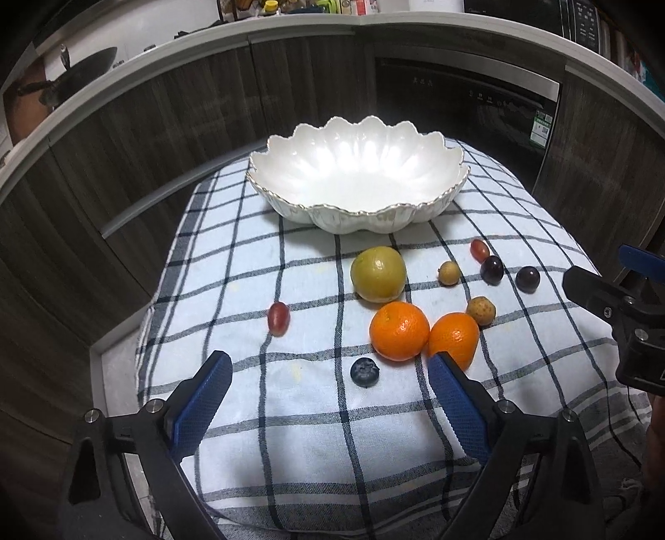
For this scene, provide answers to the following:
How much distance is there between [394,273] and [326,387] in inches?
4.05

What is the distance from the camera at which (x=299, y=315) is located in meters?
0.226

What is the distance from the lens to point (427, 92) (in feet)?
1.807

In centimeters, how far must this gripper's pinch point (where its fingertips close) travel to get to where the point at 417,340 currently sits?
7.1

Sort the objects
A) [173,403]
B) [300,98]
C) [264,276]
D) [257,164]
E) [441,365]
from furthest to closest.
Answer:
[300,98] → [257,164] → [264,276] → [441,365] → [173,403]

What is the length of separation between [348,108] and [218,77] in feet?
1.528

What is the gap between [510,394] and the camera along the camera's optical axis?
0.153m

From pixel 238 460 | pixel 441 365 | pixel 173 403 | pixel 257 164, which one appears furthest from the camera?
pixel 257 164

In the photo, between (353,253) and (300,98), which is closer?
(353,253)

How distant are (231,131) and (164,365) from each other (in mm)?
657

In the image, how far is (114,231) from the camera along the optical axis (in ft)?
1.765

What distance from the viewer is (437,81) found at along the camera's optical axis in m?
0.498

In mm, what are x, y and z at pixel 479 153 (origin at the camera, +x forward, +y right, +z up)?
(409, 306, 266)

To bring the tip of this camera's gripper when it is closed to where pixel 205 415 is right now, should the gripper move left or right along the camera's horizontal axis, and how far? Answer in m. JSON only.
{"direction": "left", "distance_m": 0.046}

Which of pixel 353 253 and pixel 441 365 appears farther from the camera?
pixel 353 253

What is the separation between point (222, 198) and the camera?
36.6cm

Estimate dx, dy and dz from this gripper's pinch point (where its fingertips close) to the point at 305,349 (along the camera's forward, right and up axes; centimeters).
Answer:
(7.4, -2.0, -2.0)

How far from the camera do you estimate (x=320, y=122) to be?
0.730 metres

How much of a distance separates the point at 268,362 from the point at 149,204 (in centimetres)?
66.7

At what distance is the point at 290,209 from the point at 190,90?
1.848ft

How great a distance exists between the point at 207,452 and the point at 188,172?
704mm

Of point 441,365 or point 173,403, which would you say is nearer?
point 173,403

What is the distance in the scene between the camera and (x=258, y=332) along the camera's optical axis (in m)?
0.216

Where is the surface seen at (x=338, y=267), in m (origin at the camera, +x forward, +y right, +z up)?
(0.259, 0.009, 0.015)

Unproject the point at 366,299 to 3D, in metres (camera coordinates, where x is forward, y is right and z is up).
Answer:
(0.213, 0.031, -0.014)

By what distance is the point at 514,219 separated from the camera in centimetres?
28.0

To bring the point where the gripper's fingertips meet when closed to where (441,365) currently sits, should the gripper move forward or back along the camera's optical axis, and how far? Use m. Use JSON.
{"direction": "back", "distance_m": 0.033}
